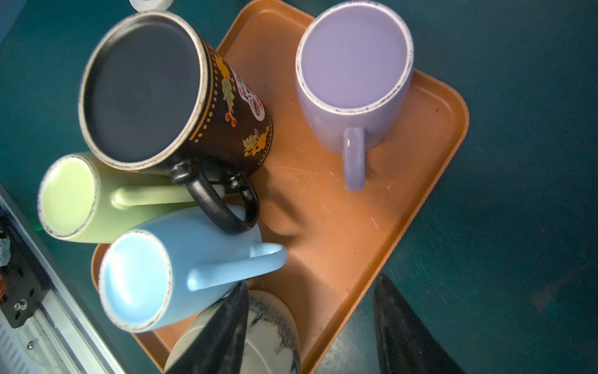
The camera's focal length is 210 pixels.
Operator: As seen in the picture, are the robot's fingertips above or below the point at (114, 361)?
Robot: above
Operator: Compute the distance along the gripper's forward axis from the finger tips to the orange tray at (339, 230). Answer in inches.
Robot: 4.0 in
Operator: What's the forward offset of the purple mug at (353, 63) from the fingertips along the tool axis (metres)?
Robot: 0.086 m
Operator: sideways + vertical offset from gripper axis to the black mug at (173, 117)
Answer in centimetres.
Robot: left 8.1 cm, up 5.9 cm
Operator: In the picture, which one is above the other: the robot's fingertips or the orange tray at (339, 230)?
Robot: the orange tray at (339, 230)
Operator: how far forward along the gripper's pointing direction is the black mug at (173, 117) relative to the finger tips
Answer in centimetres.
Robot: 7.1 cm
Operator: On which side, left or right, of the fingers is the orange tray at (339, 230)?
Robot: right
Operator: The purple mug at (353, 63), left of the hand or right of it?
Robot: right
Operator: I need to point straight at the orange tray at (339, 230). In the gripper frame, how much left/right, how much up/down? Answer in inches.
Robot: right 1.5 in, down 2.1 in
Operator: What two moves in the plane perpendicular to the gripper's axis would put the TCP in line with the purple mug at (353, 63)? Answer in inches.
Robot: right 1.3 in, up 3.4 in
